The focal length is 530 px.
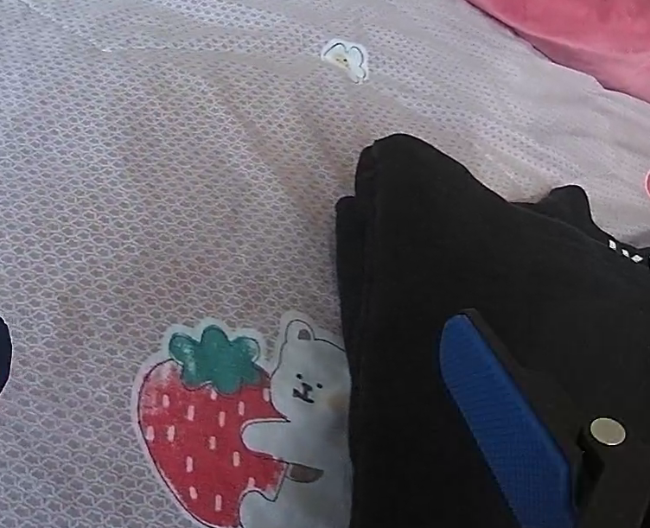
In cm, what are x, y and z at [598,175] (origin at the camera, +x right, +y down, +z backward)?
(20.9, -5.6, -36.1)

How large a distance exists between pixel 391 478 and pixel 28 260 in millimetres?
144

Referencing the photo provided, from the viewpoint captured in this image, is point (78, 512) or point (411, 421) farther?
point (411, 421)

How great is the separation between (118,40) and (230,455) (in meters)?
0.21

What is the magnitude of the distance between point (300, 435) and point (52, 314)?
0.310 ft

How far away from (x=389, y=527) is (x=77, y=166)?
17.7 cm

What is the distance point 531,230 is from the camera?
0.24m

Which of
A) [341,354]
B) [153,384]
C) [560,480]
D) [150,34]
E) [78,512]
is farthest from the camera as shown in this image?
[150,34]

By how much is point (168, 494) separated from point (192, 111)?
0.555 ft

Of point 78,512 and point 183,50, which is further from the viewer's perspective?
point 183,50

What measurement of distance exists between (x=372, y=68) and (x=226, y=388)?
220mm

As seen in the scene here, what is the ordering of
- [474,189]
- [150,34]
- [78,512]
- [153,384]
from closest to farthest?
[78,512], [153,384], [474,189], [150,34]

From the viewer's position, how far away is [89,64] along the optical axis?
0.22 meters

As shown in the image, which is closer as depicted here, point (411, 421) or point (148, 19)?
point (411, 421)

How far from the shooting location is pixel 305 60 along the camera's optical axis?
0.950 feet

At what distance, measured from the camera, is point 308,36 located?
0.994 ft

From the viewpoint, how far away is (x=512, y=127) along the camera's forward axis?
34.5 centimetres

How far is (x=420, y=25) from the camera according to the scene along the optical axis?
37.5 cm

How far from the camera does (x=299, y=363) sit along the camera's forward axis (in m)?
0.20

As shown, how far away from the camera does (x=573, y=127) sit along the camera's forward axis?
382 millimetres

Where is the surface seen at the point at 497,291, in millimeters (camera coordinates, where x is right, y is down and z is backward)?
(70, 13, -209)

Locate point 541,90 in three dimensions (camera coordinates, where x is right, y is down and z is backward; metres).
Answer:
(0.182, -0.132, -0.394)

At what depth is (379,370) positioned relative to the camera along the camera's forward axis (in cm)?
17.6
